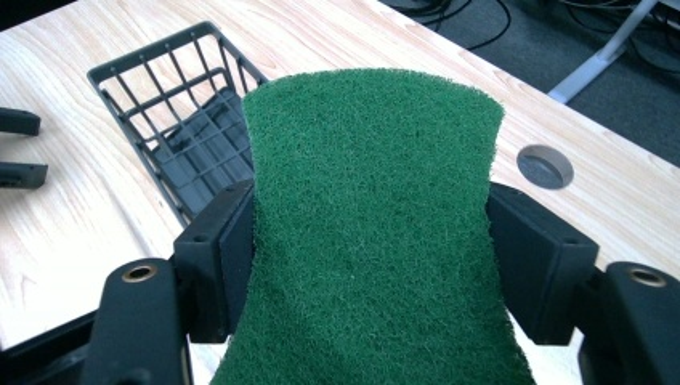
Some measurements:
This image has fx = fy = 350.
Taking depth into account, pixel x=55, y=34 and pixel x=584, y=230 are 58.8 cm apart.
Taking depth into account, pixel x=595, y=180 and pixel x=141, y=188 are 39.8 cm apart.
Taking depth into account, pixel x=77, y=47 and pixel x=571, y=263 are 50.7 cm apart.
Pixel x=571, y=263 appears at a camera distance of 6.5 cm.
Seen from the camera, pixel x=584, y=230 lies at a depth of 28.1 cm.
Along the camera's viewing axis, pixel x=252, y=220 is 8.7 cm out.
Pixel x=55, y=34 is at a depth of 40.5 cm.
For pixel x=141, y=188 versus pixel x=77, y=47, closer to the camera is pixel x=141, y=188.
